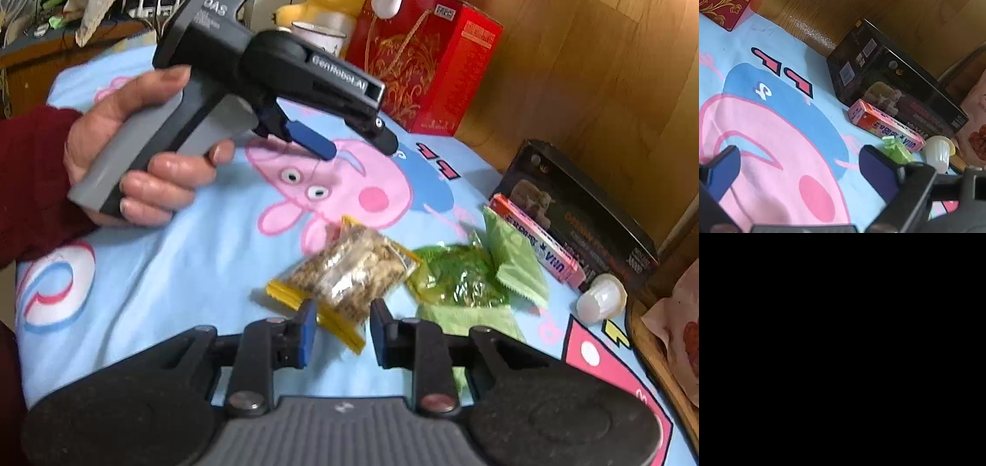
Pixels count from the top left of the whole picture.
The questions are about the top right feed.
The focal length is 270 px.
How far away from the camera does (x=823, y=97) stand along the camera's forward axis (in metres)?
0.299

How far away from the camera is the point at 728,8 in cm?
24.4

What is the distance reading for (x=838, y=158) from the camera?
9.36 inches

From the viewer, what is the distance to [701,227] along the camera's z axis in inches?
2.35

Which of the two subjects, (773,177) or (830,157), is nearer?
(773,177)

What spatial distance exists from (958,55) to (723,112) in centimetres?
43.9

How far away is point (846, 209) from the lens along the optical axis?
0.198 metres

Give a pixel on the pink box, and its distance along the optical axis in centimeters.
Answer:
(883, 126), 31.3 centimeters

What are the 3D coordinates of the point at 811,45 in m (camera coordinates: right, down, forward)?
(-0.045, -0.106, 0.394)

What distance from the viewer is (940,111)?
35.8 centimetres

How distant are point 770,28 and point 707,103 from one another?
0.639ft

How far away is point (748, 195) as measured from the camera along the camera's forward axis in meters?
0.148

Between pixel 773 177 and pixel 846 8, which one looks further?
pixel 846 8

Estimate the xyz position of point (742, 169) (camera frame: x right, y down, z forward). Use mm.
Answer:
(-60, 34, 156)

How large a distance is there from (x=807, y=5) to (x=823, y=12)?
2.8 centimetres

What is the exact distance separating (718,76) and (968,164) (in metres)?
0.499

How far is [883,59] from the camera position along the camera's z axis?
29.7 cm
